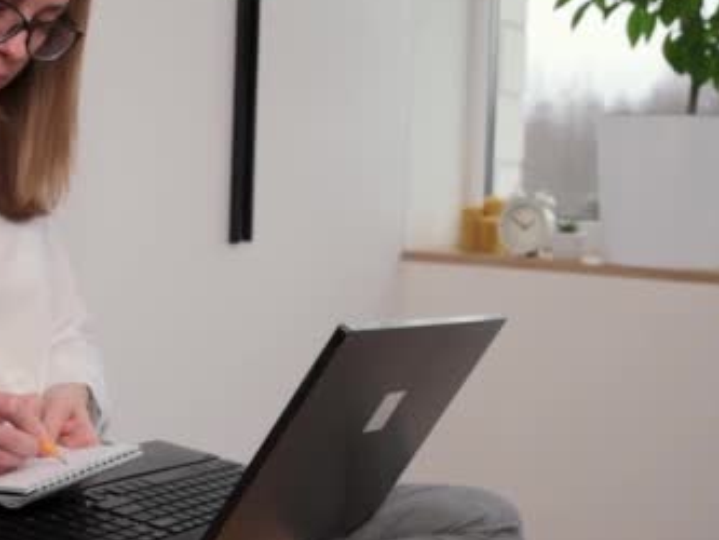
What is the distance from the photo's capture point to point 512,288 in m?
2.25

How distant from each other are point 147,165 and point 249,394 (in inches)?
17.4

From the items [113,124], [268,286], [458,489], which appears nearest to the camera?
[458,489]

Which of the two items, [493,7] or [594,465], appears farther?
[493,7]

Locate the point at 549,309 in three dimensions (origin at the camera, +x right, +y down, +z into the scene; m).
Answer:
(0.33, 0.07, 2.21)

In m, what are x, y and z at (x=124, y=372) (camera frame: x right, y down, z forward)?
(-0.33, 0.14, 1.74)

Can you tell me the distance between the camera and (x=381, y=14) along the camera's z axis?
7.43ft

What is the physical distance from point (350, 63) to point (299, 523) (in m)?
1.20

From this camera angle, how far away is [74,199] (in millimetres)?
1632

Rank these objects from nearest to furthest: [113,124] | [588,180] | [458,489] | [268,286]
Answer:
[458,489] < [113,124] < [268,286] < [588,180]

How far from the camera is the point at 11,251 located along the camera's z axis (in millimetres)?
1361

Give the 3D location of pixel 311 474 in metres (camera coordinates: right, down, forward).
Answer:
(-0.04, 0.17, 1.08)

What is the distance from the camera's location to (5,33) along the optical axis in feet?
4.18

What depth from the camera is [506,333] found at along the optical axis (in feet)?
7.38

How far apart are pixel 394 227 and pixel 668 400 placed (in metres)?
0.59

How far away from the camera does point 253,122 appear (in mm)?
1923

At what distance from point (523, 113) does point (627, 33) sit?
384mm

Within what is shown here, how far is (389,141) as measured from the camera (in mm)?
2325

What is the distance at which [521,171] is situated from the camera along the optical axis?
2597 mm

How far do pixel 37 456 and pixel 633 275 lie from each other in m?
1.25

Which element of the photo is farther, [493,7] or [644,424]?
[493,7]

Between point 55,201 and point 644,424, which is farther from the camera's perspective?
point 644,424

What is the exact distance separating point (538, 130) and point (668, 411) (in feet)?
2.33
